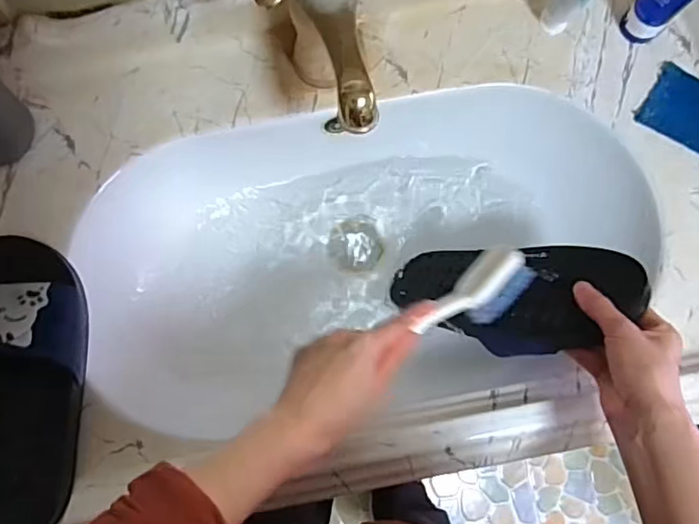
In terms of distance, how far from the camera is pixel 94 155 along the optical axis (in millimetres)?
559

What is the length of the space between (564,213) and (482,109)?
145 mm

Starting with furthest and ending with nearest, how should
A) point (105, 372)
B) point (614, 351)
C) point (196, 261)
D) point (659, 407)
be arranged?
point (196, 261) > point (105, 372) > point (614, 351) > point (659, 407)

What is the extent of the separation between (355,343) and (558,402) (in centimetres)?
19.0

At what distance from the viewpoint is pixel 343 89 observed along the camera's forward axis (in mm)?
415

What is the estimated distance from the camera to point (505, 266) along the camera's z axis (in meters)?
0.520

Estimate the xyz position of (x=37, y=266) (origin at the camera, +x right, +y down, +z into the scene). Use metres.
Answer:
(-0.271, 0.004, 0.503)

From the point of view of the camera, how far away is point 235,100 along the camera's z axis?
57.4cm

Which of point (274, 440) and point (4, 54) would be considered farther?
point (4, 54)

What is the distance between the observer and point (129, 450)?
19.90 inches

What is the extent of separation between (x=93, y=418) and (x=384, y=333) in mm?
271

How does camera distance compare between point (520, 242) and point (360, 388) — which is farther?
point (520, 242)

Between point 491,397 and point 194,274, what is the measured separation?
0.338 m

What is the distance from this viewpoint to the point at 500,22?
0.588m

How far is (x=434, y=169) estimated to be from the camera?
2.233ft

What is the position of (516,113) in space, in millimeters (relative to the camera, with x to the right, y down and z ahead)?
(175, -156, 608)

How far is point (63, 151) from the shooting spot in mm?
553

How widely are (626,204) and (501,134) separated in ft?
0.490

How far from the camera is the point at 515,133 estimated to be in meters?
0.628

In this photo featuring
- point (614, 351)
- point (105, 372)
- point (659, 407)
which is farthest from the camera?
point (105, 372)

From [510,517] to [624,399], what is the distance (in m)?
0.968

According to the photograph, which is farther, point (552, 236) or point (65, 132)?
point (552, 236)

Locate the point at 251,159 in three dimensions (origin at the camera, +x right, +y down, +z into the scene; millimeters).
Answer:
(-109, -114, 646)
